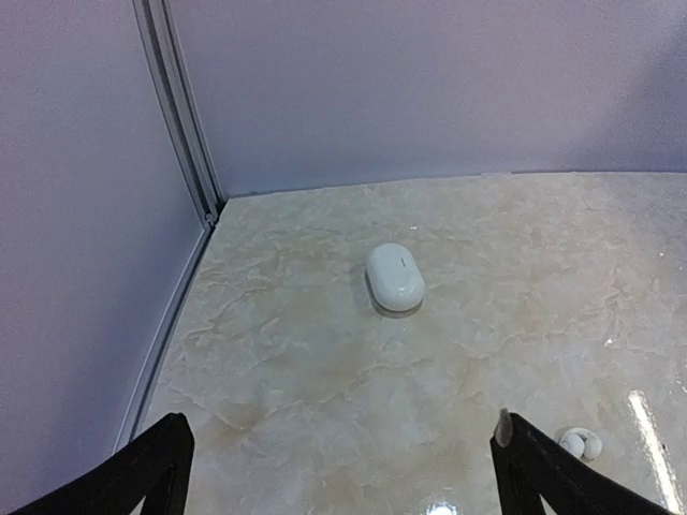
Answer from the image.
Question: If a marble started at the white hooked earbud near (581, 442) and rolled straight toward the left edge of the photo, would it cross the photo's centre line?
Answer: yes

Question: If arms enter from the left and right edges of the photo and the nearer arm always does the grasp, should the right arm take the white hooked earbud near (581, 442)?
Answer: yes

